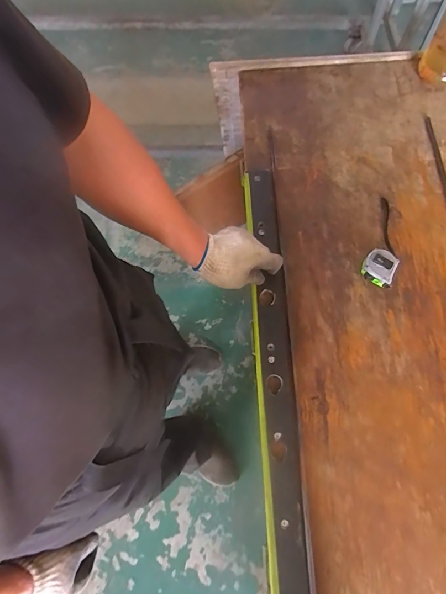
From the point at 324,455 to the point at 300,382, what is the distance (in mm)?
116

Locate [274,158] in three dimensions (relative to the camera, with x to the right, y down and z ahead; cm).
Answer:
(11.2, -29.1, 72.3)

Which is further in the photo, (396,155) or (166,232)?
(396,155)

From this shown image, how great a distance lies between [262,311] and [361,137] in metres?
0.435

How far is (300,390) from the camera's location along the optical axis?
59.3cm

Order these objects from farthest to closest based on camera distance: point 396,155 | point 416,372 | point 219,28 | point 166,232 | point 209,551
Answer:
point 219,28, point 209,551, point 396,155, point 416,372, point 166,232

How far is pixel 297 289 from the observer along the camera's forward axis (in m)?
0.642

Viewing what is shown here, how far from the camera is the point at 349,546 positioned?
518mm

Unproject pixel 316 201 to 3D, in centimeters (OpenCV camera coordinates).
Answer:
(18.8, -18.9, 67.7)

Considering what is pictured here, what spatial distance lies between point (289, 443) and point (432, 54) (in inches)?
32.19

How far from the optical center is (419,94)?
2.368ft

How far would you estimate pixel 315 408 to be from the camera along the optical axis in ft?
1.905

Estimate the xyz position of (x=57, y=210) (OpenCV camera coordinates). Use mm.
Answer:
(-109, -58, 245)

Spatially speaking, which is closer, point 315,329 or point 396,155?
point 315,329

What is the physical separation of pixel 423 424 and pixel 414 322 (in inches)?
6.67

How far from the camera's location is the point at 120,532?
1245mm

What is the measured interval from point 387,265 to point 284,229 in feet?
0.656

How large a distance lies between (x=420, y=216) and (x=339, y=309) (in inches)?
9.82

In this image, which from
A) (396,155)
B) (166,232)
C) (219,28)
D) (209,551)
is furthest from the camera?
(219,28)

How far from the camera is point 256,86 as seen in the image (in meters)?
0.784

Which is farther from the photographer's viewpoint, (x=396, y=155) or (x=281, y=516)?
(x=396, y=155)

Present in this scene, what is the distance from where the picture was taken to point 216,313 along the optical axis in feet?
4.644

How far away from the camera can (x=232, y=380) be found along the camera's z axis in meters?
1.355
